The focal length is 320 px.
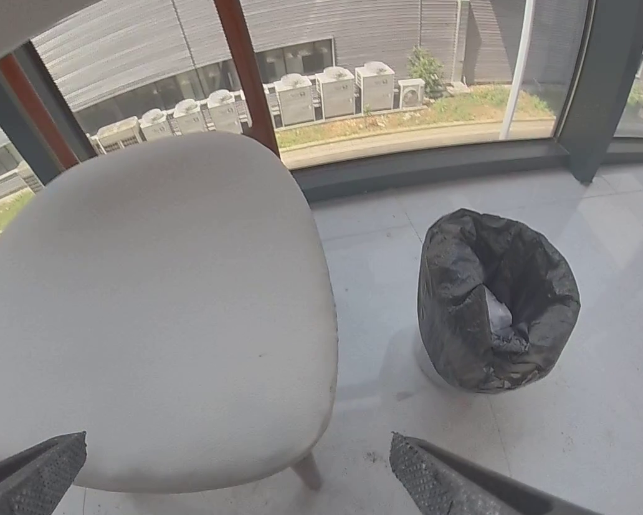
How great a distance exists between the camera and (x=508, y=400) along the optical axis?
569mm

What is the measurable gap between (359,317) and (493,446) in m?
0.36

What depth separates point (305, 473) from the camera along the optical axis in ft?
1.56

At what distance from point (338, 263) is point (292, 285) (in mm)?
572

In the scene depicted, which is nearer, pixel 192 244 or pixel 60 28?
pixel 192 244

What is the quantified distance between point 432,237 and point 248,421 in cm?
40.6

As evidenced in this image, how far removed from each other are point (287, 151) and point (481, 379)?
719 millimetres

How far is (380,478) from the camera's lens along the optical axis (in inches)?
18.89

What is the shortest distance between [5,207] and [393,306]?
44.30 inches

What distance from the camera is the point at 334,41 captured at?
680 millimetres

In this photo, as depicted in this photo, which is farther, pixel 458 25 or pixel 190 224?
pixel 458 25

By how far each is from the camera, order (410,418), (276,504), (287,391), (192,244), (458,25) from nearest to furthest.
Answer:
1. (287,391)
2. (192,244)
3. (276,504)
4. (410,418)
5. (458,25)

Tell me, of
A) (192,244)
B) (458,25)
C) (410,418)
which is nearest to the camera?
(192,244)

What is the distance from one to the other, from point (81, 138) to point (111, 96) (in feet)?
0.45

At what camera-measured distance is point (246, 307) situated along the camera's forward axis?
19.4 centimetres

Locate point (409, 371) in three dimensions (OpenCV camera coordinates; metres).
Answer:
(0.173, 0.210, 0.603)

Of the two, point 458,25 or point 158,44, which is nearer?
point 158,44

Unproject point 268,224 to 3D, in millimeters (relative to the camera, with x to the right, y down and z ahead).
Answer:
(-39, -25, 242)

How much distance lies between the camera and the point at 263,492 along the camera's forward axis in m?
0.45

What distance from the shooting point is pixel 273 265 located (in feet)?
0.71

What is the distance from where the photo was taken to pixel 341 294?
0.73 metres

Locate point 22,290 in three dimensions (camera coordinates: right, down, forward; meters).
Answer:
(-0.259, 0.026, 0.204)

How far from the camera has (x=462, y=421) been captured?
0.55 m
